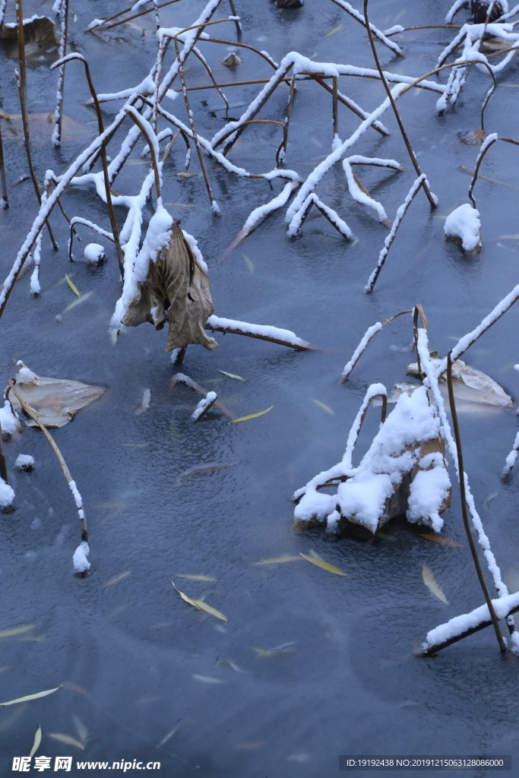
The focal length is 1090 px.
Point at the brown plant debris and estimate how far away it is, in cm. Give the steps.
Position in the image: (175, 296)
Edge pixels: (173, 226), (178, 348)
Span in pixels = √((178 - 173)² + (348 - 226)²) = 122 px
Real span ≈ 20.9 cm
Depth = focal length · real span / span in pixels = 1090 · 20.9 / 122 = 186.7 cm
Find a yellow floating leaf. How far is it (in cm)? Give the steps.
Position in the image: (200, 605)
Edge pixels: (171, 582), (226, 620)
Span in pixels = √((226 - 171)² + (620 - 582)²) = 67 px
Real span ≈ 10.1 cm
Depth = focal length · real span / span in pixels = 1090 · 10.1 / 67 = 164.3 cm
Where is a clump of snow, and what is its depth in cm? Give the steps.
Position in the image: (464, 226)
Edge pixels: (458, 207), (472, 251)
Span in pixels = √((472 - 458)² + (251 - 207)²) = 46 px
Real span ≈ 9.2 cm
Depth = focal length · real span / span in pixels = 1090 · 9.2 / 46 = 218.0 cm
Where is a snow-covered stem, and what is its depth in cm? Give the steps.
Position in the image: (463, 506)
Edge pixels: (449, 352), (503, 653)
Span in pixels = √((503 - 449)² + (653 - 352)²) = 306 px
Real span ≈ 41.5 cm
Depth = focal length · real span / span in pixels = 1090 · 41.5 / 306 = 147.8 cm
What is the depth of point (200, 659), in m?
1.58
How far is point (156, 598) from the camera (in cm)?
165.6
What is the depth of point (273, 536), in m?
1.72
